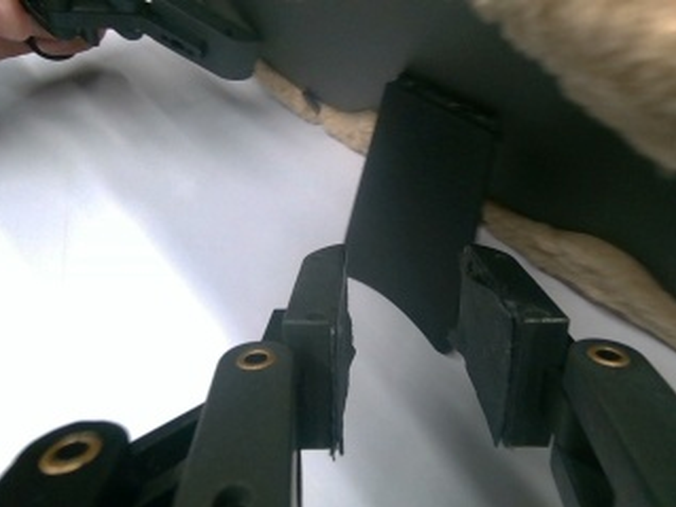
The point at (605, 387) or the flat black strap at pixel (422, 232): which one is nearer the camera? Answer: point at (605, 387)
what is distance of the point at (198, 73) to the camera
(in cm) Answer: 24.5
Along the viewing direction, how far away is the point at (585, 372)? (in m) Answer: 0.065
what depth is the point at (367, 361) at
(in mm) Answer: 145
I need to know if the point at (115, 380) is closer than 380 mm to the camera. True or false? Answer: true
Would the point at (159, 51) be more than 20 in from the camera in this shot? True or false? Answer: false
